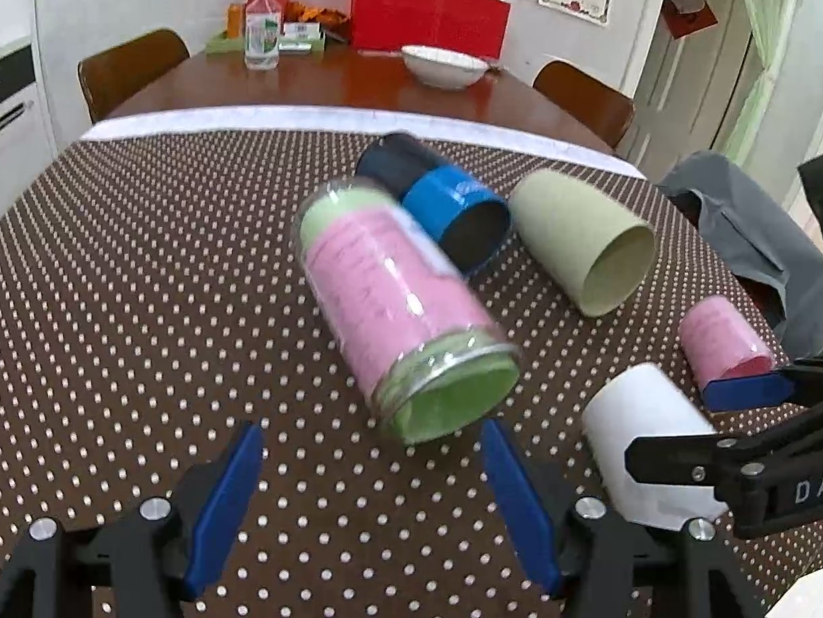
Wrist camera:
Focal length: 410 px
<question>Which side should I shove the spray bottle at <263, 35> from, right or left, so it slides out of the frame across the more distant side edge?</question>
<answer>left</answer>
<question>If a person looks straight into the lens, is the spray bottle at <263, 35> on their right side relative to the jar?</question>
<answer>yes</answer>
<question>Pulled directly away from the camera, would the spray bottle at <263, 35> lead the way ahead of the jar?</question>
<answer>yes</answer>
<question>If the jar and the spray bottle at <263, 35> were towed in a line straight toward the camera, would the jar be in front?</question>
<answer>yes</answer>
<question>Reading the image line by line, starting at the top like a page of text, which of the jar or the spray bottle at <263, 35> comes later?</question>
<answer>the jar</answer>
